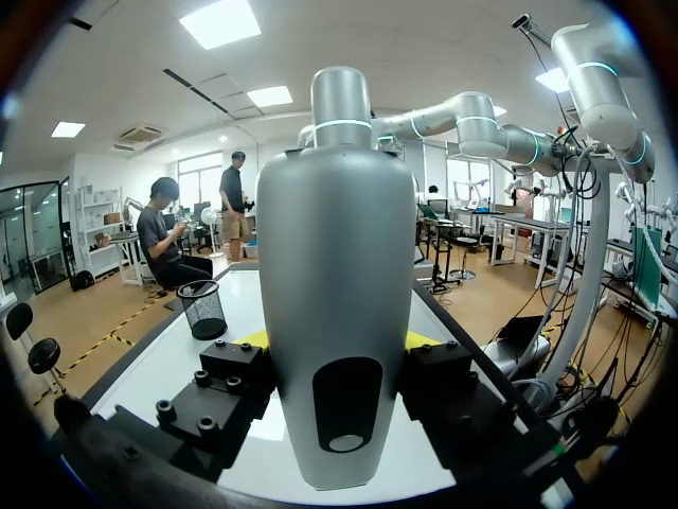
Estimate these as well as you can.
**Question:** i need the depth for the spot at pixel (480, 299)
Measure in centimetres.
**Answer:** 193.9 centimetres

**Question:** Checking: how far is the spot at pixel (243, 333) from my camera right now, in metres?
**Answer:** 0.386 metres

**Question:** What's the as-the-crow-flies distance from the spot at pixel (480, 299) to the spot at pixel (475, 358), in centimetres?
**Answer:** 210.2 centimetres

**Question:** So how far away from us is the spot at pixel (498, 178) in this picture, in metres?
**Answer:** 4.491 metres

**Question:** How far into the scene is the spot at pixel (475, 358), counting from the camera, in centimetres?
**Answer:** 27.9 centimetres

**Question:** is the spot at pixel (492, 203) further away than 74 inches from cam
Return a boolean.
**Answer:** true

